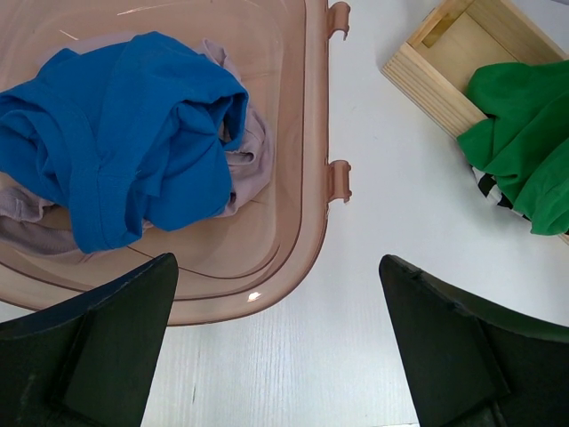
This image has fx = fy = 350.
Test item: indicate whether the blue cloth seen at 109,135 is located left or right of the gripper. Left for the blue cloth seen at 109,135.
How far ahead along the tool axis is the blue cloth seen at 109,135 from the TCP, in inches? Still 5.6 inches.
